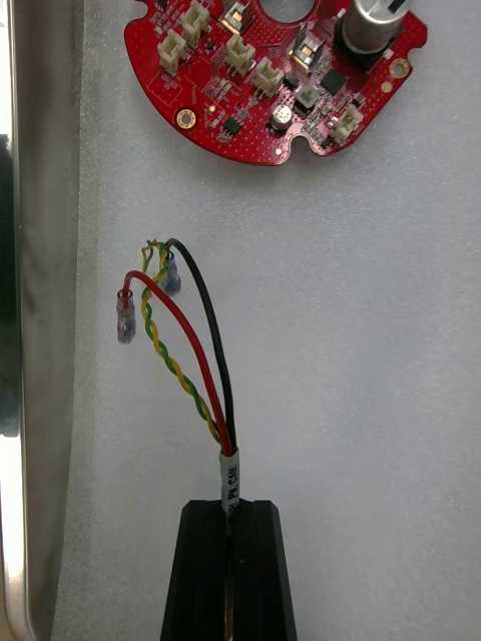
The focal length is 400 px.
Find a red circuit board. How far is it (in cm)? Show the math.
Location: (250, 100)
Endpoints: (139, 83), (403, 83)
Size in the image = 403 - 139 = 264 px
Actual size ≈ 8.3 cm
Depth = focal length · actual size / size in the image = 400 · 8.3 / 264 = 12.6 cm
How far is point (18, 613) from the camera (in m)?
0.157
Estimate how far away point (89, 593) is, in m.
0.177
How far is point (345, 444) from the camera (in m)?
0.154
